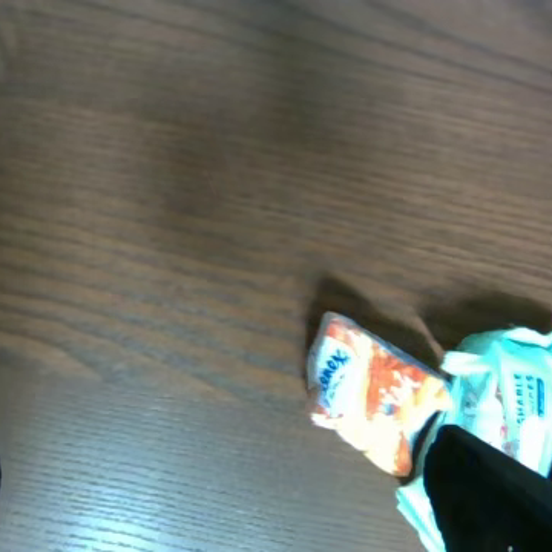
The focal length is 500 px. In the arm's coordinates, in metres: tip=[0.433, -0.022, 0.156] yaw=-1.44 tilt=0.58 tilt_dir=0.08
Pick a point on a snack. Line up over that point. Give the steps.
Snack: at (379, 393)
Spot straight below the gripper: (198, 381)
Gap right in the image ≈ 0.079 m
Gap up in the image ≈ -0.001 m
Image right, in the arm's axes = (cos(yaw), sin(yaw)) = (cos(-1.44), sin(-1.44)) = (0.130, -0.991)
Image up, in the arm's axes = (-sin(yaw), cos(yaw)) = (0.991, 0.130)
Move = gap right × image right + gap up × image up = 0.079 × (0.130, -0.991) + (-0.001) × (0.991, 0.130) = (0.009, -0.078) m
New position = tip + move = (0.433, -0.022) + (0.009, -0.078) = (0.442, -0.100) m
Length of the move = √(0.009² + (-0.078)²) = 0.079 m
Lined up before moving (within 0.02 m)? 0.079 ≥ 0.02, so no
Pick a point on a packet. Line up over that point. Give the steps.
Packet: at (515, 365)
Spot straight below the gripper: (198, 381)
Gap right in the image ≈ 0.142 m
Gap up in the image ≈ 0.011 m
Image right, in the arm's axes = (cos(yaw), sin(yaw)) = (cos(-1.44), sin(-1.44)) = (0.130, -0.991)
Image up, in the arm's axes = (-sin(yaw), cos(yaw)) = (0.991, 0.130)
Move = gap right × image right + gap up × image up = 0.142 × (0.130, -0.991) + 0.011 × (0.991, 0.130) = (0.029, -0.139) m
New position = tip + move = (0.433, -0.022) + (0.029, -0.139) = (0.462, -0.161) m
Length of the move = √(0.029² + (-0.139)²) = 0.142 m
Lined up before moving (within 0.02 m)? 0.142 ≥ 0.02, so no
